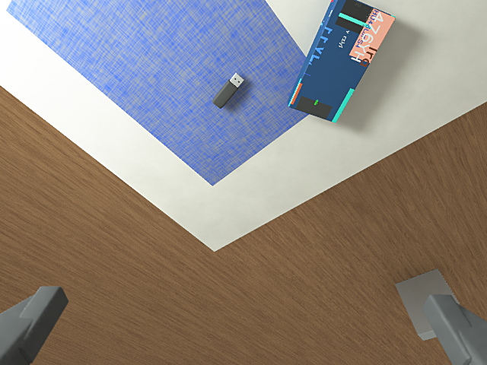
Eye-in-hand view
if the hand moves 50 cm straight ahead, does it still fall short of the box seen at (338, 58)
Answer: No.
sideways move needed to align with the box, in centimetres? A rough figure will do. Positive means left.
Answer: -10
teleop check: sideways distance from claw to point (142, 149), in centimetres? A rough figure will do. Count left as positive.
Answer: 15
Find the left/right offset of point (119, 145) relative to the tips of the gripper. [centimetres] A rough figure will do. Positive means left.
Answer: 18
How far is the USB stick beyond where the jaws currently end, along the gripper axis, in centimetres? A rough figure will do.
Answer: 29
